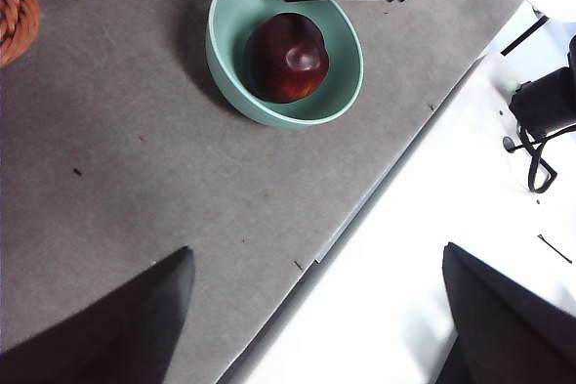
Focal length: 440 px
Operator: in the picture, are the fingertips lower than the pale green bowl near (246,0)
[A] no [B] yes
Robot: B
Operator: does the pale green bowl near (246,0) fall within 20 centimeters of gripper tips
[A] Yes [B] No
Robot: B
